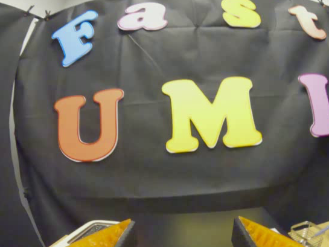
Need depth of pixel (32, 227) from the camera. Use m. About 0.669 meters.
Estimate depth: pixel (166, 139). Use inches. About 27.1 inches.
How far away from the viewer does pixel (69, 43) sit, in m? About 0.870 meters.
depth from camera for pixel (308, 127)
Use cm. About 61.2 centimeters.
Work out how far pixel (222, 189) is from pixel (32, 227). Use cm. About 91.0 centimeters.
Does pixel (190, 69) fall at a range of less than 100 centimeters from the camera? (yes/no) Yes.
